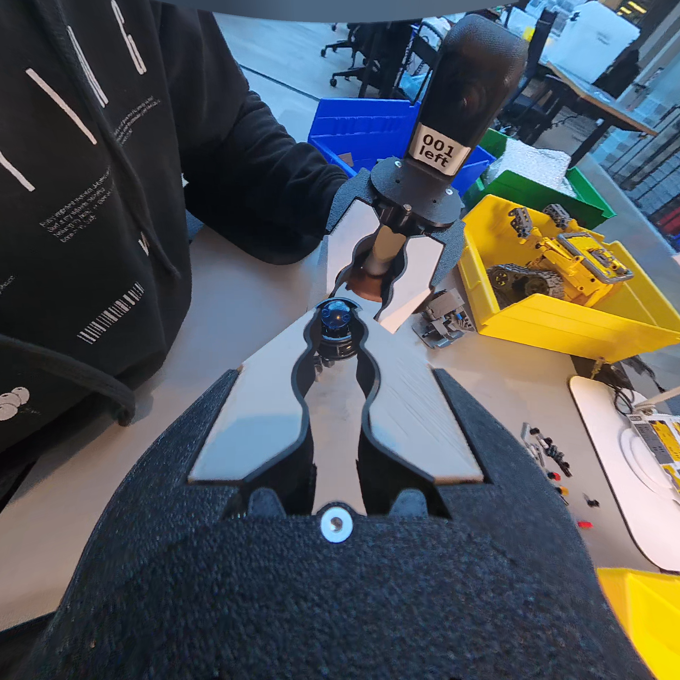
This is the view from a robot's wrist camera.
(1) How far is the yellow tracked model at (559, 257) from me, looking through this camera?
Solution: 389 millimetres
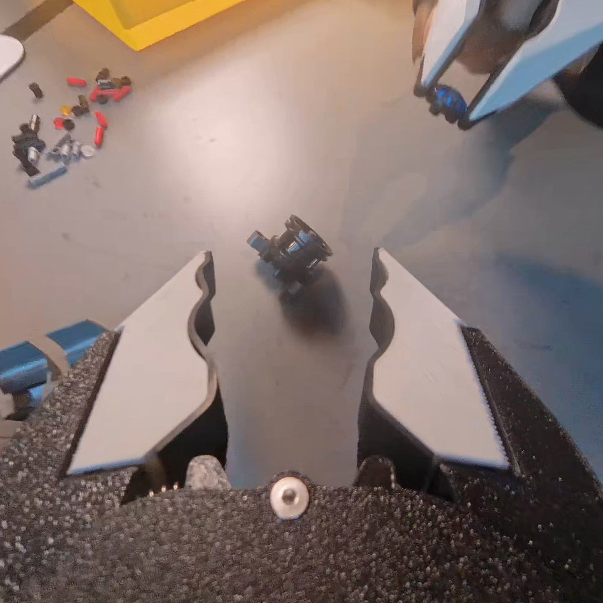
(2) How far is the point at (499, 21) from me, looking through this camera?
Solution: 169 millimetres
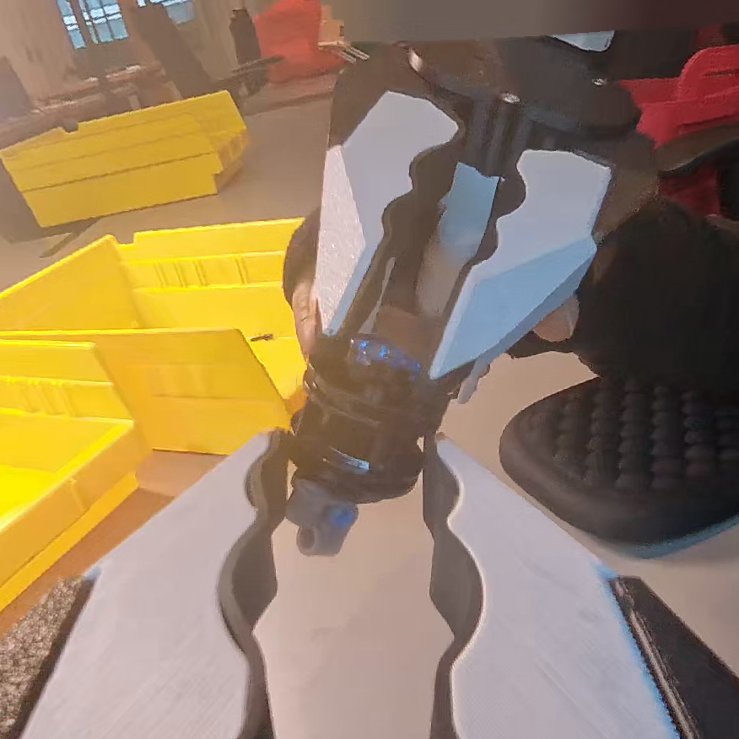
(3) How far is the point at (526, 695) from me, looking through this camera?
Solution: 72 millimetres
